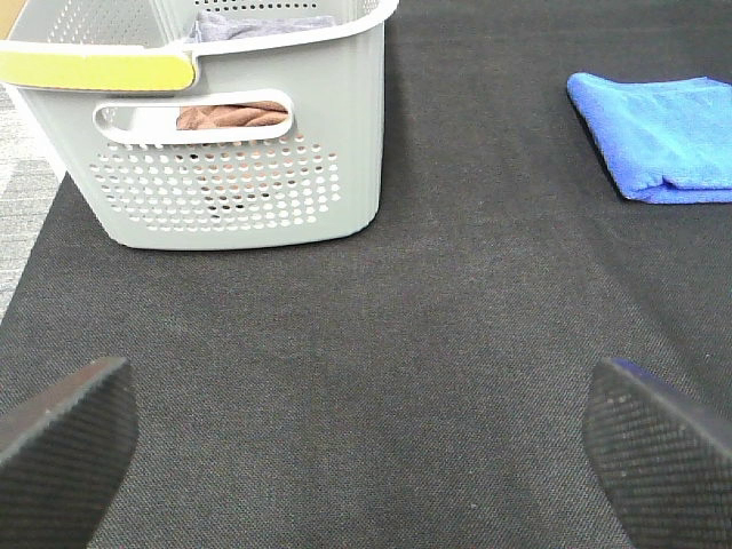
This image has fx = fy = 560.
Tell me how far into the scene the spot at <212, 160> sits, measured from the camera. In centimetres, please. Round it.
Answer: roughly 35 centimetres
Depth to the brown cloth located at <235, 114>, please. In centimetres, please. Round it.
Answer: roughly 39 centimetres
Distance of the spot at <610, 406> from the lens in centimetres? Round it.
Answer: roughly 11 centimetres
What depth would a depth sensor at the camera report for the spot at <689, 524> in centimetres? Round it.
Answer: roughly 8 centimetres
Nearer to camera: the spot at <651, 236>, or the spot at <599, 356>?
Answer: the spot at <599, 356>
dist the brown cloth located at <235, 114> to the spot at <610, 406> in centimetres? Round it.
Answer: roughly 33 centimetres
